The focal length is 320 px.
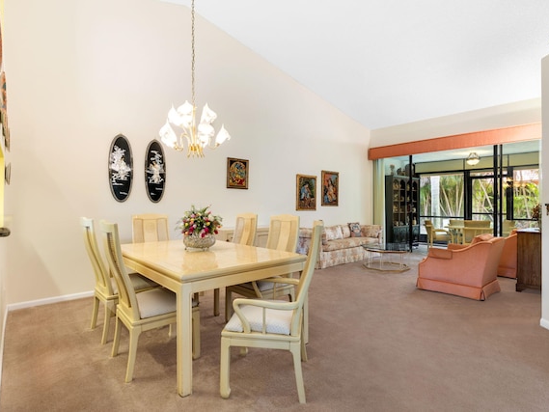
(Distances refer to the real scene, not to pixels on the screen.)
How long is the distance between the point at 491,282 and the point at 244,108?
4550 mm

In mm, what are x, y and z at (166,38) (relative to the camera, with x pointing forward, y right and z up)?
(4613, -1584, 2456)

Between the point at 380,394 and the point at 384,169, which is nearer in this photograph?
the point at 380,394

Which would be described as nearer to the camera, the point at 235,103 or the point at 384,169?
the point at 235,103

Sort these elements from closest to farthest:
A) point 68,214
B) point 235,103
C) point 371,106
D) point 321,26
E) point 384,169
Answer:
point 68,214 < point 321,26 < point 235,103 < point 371,106 < point 384,169

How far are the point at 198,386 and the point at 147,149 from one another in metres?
3.35

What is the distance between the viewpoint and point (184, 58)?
4.82 m

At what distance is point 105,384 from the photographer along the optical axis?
2108 millimetres

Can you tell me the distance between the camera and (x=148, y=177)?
4.47 metres

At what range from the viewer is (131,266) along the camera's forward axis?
2.67m

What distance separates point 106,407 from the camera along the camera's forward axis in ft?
6.16

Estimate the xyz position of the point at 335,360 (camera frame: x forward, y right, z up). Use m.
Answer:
(2.46, 0.47, -1.19)

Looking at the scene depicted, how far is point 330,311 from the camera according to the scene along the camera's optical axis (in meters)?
3.57

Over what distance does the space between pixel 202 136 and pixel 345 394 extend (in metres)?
2.69

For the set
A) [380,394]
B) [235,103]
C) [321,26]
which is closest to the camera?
[380,394]

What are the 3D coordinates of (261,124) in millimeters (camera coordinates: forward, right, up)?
(5852, -236, 1495)

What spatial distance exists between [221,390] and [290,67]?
548 cm

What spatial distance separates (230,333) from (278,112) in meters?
4.87

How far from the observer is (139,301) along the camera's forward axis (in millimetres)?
2314

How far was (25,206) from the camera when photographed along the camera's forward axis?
3.62 meters

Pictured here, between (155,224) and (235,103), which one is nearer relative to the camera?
(155,224)

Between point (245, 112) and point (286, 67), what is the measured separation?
4.11 feet

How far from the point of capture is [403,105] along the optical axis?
256 inches
